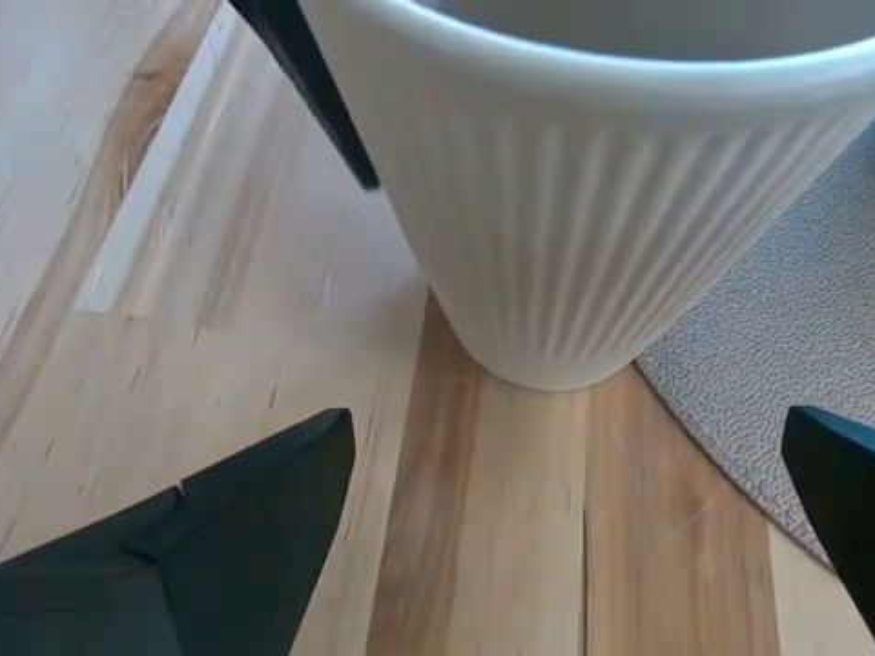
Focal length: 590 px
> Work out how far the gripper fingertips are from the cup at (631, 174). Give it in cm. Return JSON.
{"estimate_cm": 6.1}
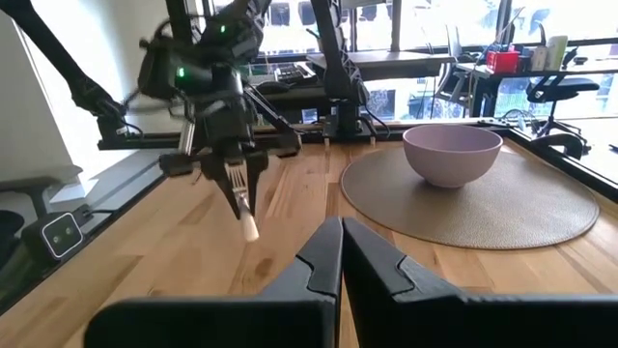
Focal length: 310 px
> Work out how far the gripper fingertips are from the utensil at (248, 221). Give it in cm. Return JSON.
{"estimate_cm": 29.5}
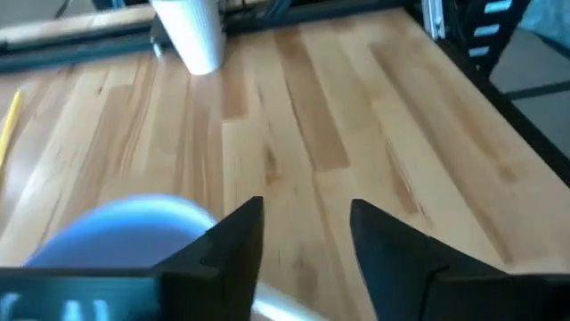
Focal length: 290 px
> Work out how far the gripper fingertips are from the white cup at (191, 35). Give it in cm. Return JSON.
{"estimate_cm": 36.1}
